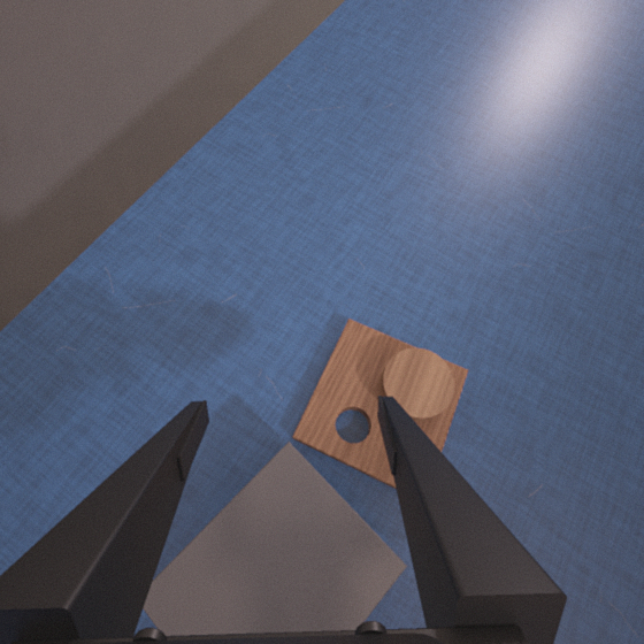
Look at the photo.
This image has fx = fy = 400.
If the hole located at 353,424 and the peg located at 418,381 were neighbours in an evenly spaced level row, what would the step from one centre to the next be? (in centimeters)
4
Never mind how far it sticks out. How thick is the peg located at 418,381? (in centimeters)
4
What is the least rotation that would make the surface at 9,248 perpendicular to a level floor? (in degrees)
0
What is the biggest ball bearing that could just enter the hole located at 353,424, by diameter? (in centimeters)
2
